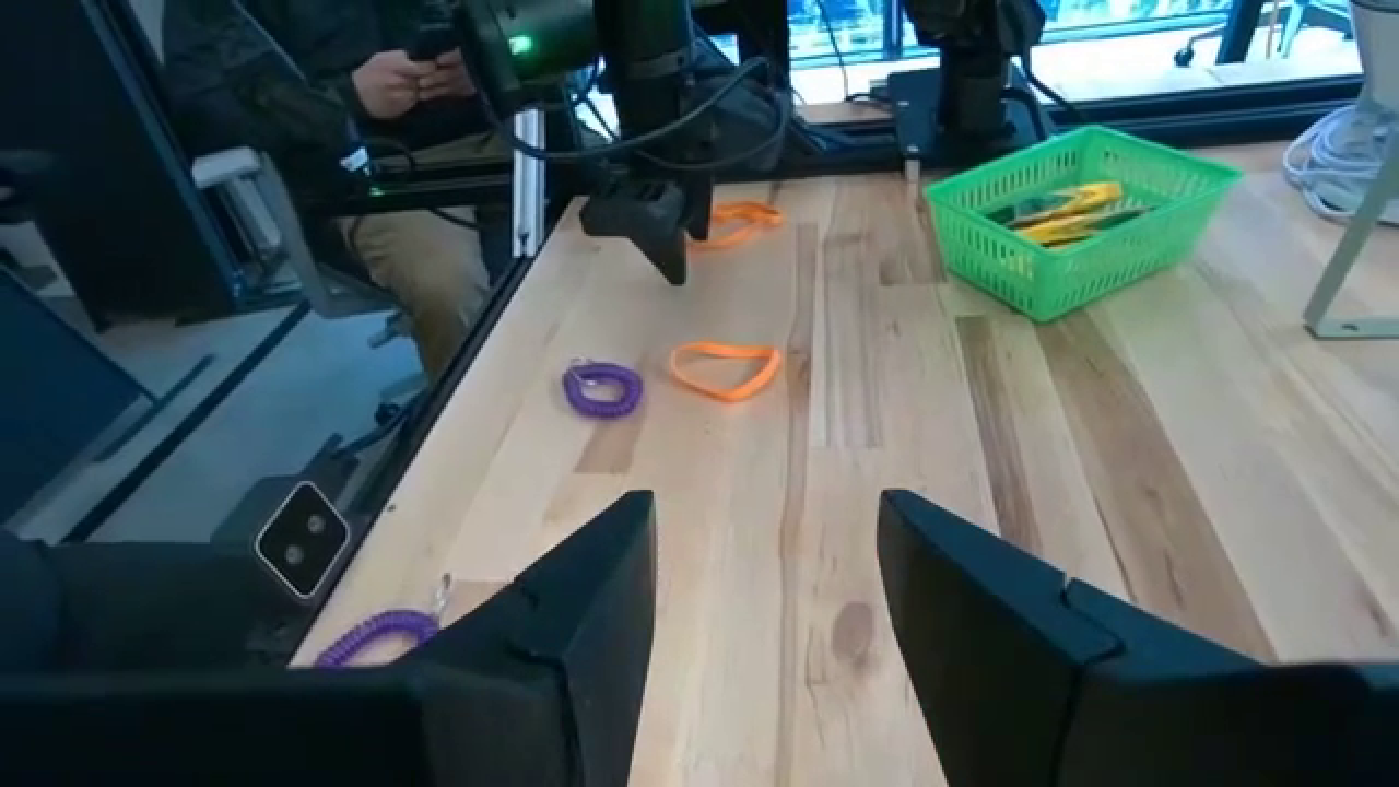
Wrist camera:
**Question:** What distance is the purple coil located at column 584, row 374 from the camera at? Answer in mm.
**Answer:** The depth is 438 mm.

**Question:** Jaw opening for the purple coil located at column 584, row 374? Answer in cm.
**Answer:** The purple coil located at column 584, row 374: about 4.8 cm.

